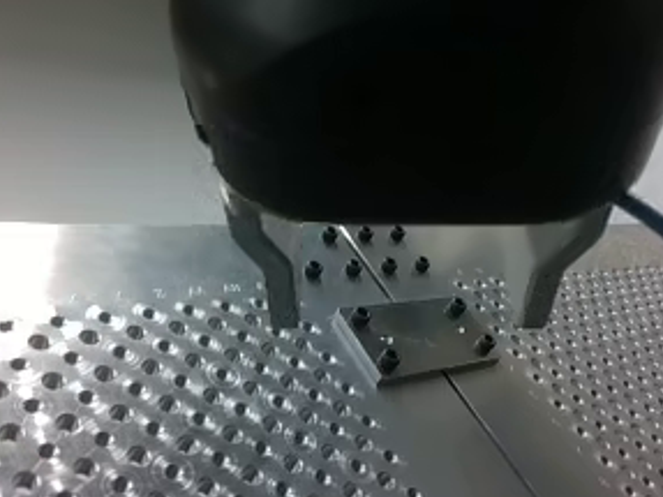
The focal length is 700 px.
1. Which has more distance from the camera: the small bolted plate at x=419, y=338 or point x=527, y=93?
The small bolted plate at x=419, y=338.
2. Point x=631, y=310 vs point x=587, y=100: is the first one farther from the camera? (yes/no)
Yes.
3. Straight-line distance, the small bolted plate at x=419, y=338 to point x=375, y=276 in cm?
5.6 cm.
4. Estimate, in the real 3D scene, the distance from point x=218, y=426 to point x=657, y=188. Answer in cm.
143.2 cm.
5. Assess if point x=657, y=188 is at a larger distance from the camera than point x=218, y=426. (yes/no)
Yes.
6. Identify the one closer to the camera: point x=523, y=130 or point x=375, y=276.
Point x=523, y=130.
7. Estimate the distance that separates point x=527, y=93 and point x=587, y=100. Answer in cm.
0.7 cm.
